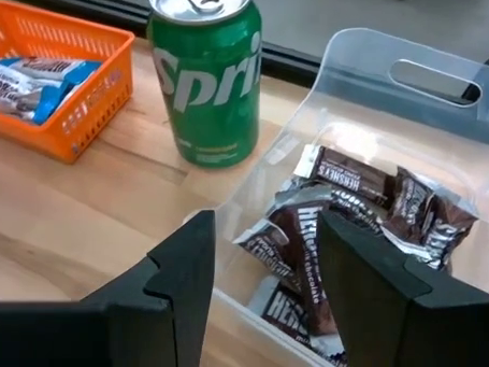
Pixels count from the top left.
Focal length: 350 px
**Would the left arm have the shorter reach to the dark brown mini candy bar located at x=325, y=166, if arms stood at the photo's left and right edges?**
no

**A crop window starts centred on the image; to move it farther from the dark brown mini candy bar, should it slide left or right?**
left

